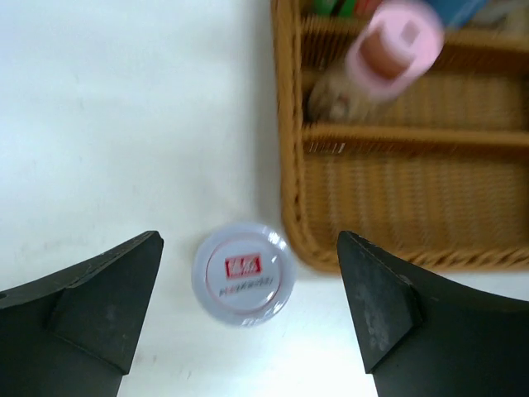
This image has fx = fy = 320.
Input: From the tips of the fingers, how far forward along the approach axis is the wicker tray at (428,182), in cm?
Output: About 12.5 cm.
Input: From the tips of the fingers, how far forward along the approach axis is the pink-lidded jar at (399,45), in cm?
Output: About 11.2 cm.
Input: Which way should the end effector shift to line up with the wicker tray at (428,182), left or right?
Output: Right.
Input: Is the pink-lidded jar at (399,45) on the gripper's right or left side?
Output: Right.
